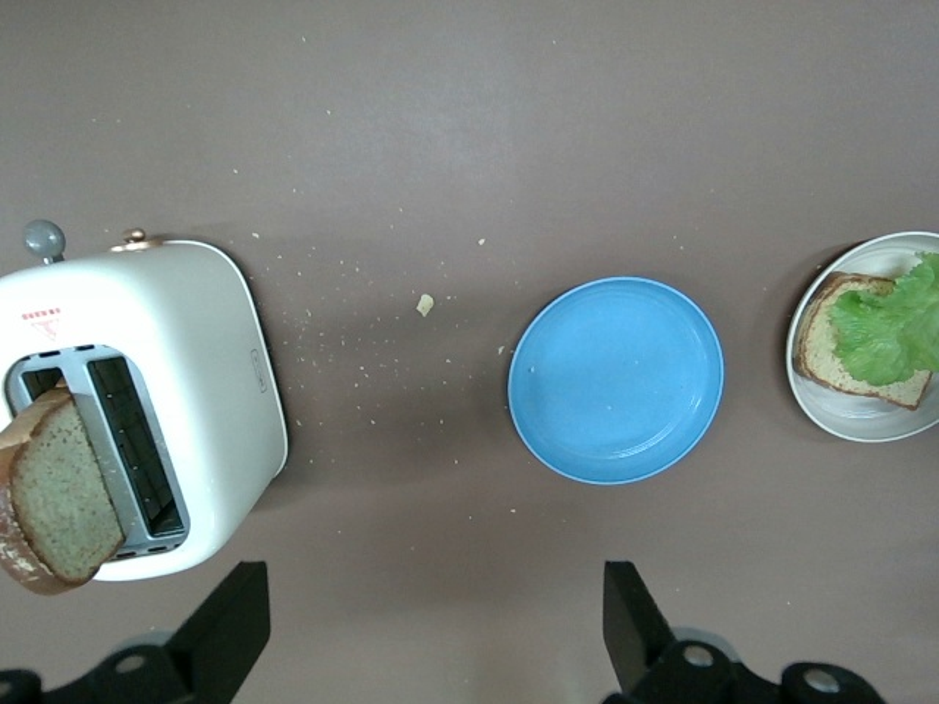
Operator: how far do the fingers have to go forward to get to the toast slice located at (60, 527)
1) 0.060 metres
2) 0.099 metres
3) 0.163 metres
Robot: 3
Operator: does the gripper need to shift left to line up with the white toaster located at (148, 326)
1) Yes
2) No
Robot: 1
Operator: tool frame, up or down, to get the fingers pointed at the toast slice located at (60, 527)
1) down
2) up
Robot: 1
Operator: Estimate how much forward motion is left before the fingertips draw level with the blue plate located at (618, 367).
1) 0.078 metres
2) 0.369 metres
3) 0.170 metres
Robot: 2
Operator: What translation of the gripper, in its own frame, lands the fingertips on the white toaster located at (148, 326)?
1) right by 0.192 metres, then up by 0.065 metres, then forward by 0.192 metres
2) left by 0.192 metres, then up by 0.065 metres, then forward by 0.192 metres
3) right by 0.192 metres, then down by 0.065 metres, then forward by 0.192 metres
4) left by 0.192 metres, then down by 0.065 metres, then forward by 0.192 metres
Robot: 2
